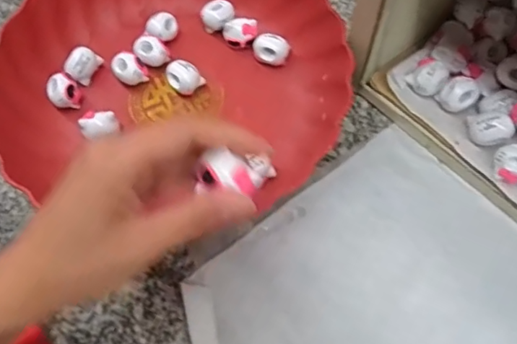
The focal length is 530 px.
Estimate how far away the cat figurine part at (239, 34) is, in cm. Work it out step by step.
Opposite edges: (222, 32), (257, 32)
Actual span ≈ 2.8 cm
Span in the image = 257 - 222 = 35 px
Distance = focal length * actual span / span in the image = 530 * 2.8 / 35 = 42.4 cm
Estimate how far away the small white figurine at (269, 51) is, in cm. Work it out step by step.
Opposite edges: (252, 49), (291, 49)
Actual span ≈ 2.9 cm
Span in the image = 291 - 252 = 39 px
Distance = focal length * actual span / span in the image = 530 * 2.9 / 39 = 39.4 cm
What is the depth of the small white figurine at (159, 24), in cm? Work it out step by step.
Opposite edges: (145, 26), (178, 26)
Actual span ≈ 2.6 cm
Span in the image = 178 - 145 = 33 px
Distance = focal length * actual span / span in the image = 530 * 2.6 / 33 = 41.8 cm
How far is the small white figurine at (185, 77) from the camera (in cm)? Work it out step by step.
Opposite edges: (170, 61), (194, 92)
Actual span ≈ 2.9 cm
Span in the image = sqrt((194 - 170)^2 + (92 - 61)^2) = 39 px
Distance = focal length * actual span / span in the image = 530 * 2.9 / 39 = 39.4 cm
